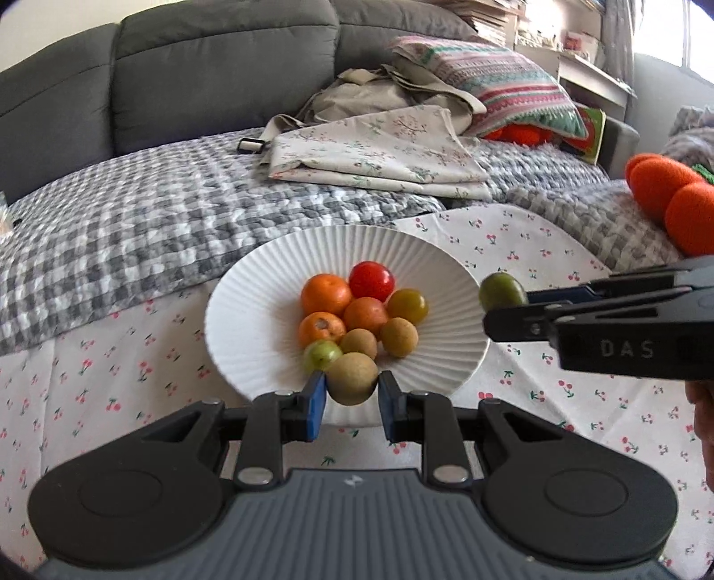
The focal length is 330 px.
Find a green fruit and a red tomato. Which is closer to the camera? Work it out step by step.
Green fruit: pixel (499, 291), depth ≈ 17.3 cm
Red tomato: pixel (370, 279), depth ≈ 27.1 cm
Compare the depths: 17.3 < 27.1
Answer: green fruit
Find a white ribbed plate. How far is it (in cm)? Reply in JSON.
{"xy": [254, 312], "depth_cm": 26.3}
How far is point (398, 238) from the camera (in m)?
0.32
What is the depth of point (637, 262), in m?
0.29
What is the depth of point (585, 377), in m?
0.23
